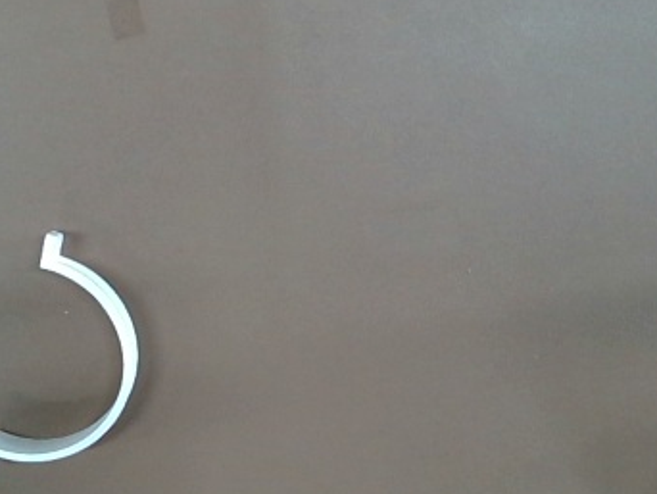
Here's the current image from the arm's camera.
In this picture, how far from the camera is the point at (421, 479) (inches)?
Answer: Somewhere near 23.6 inches.
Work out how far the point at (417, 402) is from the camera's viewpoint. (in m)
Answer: The camera is 0.590 metres from the point at (417, 402).
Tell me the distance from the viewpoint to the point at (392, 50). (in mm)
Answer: The depth is 548 millimetres.
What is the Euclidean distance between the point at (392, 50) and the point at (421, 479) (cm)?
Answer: They're about 33.0 centimetres apart.
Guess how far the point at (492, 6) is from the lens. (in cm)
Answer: Approximately 55.0 centimetres.
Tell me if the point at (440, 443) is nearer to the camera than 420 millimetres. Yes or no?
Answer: no
